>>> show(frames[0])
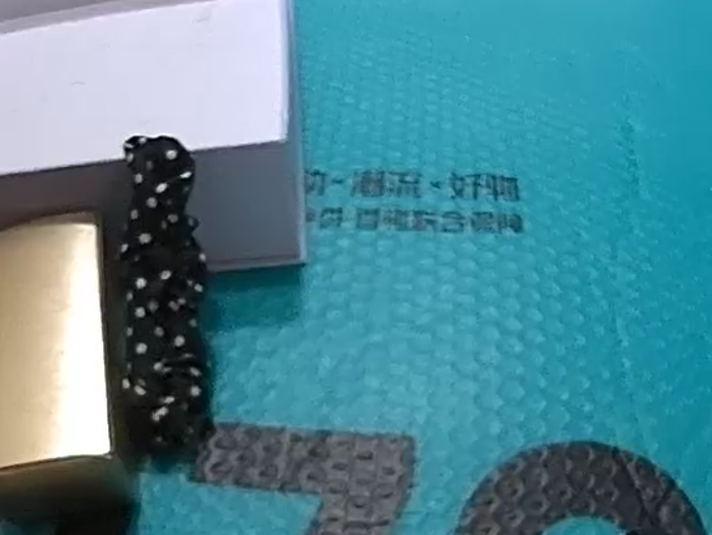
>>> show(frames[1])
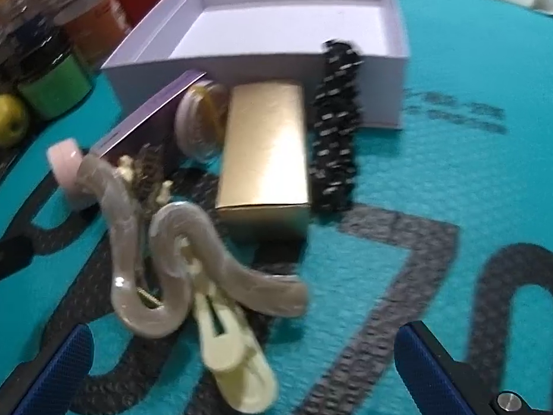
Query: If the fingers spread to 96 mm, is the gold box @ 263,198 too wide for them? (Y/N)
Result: N.
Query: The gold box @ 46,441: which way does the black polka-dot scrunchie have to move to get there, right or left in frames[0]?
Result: left
